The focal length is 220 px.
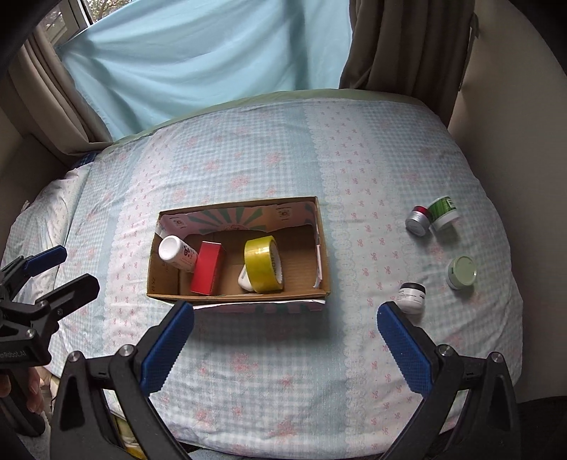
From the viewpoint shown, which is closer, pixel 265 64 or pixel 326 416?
pixel 326 416

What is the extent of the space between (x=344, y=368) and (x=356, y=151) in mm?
501

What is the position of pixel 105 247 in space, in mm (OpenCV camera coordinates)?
(-547, 14, 499)

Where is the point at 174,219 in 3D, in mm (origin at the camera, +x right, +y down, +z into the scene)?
(-226, -49, 408)

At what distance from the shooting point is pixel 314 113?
58.1 cm

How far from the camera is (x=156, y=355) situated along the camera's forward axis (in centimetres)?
6.8

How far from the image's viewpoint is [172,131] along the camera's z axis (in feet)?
2.110

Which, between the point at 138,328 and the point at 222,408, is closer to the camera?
the point at 222,408

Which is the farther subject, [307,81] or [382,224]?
[307,81]

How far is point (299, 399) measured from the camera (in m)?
0.316

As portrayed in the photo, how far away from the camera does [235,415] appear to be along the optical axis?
31.1 cm

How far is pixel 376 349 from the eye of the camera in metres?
0.338

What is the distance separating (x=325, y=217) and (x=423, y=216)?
21.2 centimetres

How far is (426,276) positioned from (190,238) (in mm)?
523

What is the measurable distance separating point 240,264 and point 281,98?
0.588 metres

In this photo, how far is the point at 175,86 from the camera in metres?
0.725

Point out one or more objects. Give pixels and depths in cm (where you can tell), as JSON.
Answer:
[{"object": "white bottle", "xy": [175, 252], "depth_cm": 34.1}, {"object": "cardboard box", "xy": [320, 245], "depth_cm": 33.4}, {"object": "red box", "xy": [207, 268], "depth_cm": 39.5}, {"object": "white earbud case", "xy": [245, 280]}, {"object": "checked floral bedspread", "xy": [266, 170], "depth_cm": 51.4}, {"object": "blue curtain", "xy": [198, 53]}]

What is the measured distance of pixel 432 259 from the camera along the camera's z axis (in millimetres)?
388
